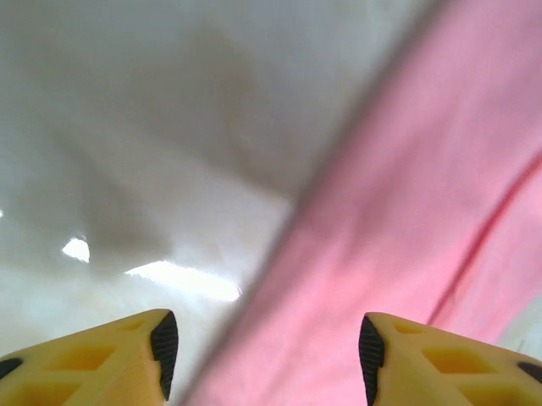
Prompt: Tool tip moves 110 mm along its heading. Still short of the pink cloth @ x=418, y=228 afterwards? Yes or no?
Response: no

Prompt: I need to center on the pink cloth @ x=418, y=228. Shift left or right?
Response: right

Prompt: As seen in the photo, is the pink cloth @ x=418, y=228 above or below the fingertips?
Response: above

